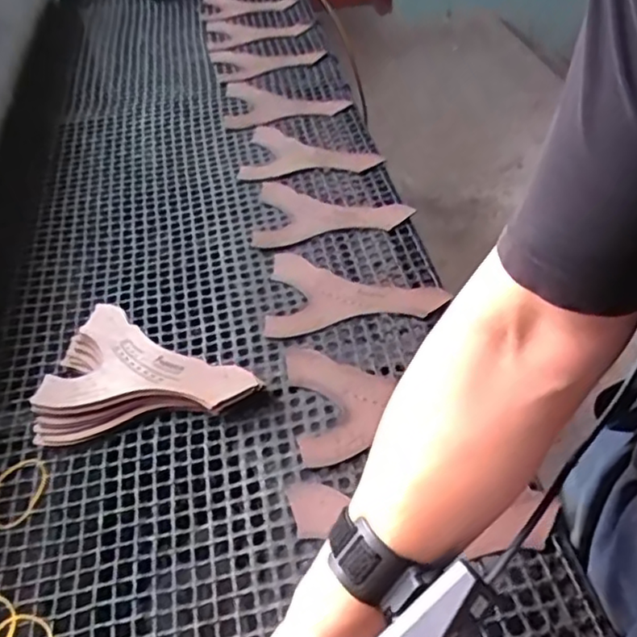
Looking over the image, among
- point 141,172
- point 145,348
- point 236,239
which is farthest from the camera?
point 141,172

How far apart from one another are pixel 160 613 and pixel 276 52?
44.50 inches

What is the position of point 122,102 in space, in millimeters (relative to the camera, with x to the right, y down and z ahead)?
(-383, -422, 1232)

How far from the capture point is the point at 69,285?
2.780 feet

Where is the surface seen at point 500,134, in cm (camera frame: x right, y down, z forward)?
(67.2, -68.2, 233.2)

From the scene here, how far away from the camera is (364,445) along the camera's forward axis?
63.9cm

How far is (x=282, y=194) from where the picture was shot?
0.97 m

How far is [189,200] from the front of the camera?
1002 millimetres

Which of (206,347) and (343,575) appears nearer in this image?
(343,575)

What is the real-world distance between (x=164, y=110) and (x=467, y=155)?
54.48 inches

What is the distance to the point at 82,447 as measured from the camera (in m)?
0.66

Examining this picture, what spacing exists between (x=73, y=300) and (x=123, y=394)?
8.82 inches

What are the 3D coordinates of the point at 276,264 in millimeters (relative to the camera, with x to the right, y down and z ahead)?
(-56, -74, 856)

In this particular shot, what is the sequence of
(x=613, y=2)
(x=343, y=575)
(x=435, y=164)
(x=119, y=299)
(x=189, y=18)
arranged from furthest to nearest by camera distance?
(x=435, y=164)
(x=189, y=18)
(x=119, y=299)
(x=343, y=575)
(x=613, y=2)

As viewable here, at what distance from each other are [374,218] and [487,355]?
0.57m

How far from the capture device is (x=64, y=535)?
60.3 centimetres

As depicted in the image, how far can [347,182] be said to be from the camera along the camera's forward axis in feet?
3.21

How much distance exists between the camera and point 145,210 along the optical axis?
0.97 m

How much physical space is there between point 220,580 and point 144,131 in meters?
0.85

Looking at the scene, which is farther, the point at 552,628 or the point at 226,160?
the point at 226,160

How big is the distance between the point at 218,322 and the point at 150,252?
0.19m

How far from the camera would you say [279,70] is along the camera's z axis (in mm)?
1267

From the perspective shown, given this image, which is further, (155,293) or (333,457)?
(155,293)
